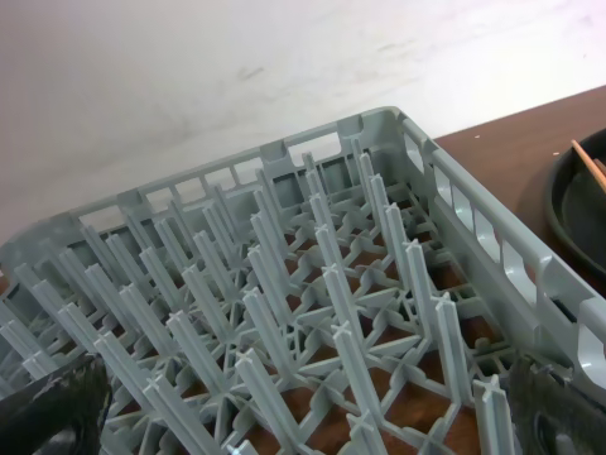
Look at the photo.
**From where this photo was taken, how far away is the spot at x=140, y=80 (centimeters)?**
Approx. 55.3cm.

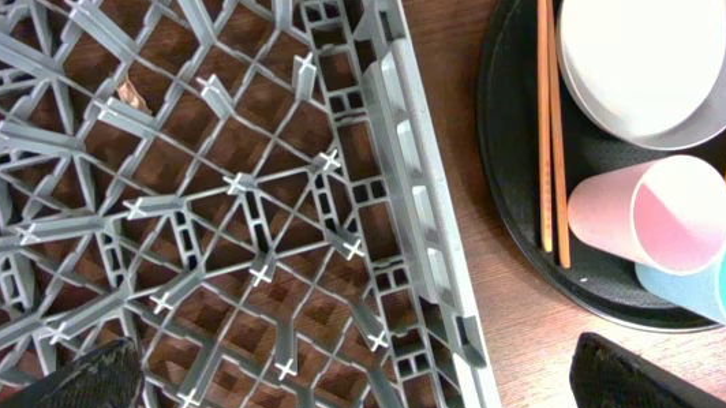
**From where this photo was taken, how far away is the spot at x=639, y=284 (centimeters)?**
Approx. 37.6cm.

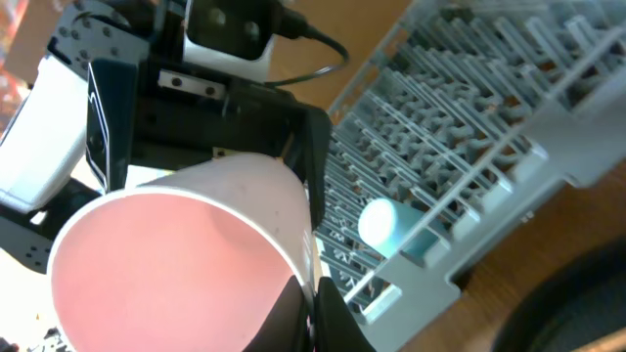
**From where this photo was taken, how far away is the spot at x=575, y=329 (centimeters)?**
Approx. 24.7cm.

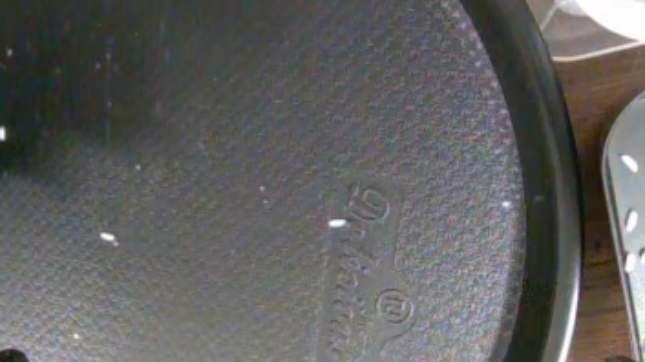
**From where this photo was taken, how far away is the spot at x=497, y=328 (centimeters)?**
Approx. 22.4cm.

